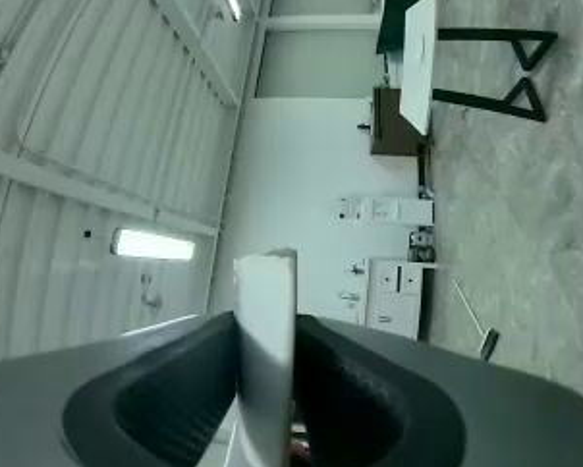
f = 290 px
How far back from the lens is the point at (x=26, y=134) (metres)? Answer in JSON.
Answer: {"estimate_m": 1.31}
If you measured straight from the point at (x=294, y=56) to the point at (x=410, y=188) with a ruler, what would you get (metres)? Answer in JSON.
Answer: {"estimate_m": 3.13}
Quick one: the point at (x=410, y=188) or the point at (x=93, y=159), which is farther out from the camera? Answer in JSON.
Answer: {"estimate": "point at (x=410, y=188)"}
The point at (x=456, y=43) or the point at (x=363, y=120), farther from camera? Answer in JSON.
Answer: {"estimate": "point at (x=363, y=120)"}
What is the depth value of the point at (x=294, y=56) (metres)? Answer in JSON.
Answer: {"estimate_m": 4.66}
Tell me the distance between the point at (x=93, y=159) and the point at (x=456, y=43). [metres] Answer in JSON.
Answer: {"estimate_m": 3.67}
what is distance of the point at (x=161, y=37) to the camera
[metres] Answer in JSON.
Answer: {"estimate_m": 2.37}
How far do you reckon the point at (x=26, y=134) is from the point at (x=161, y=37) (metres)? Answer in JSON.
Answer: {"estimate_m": 1.80}
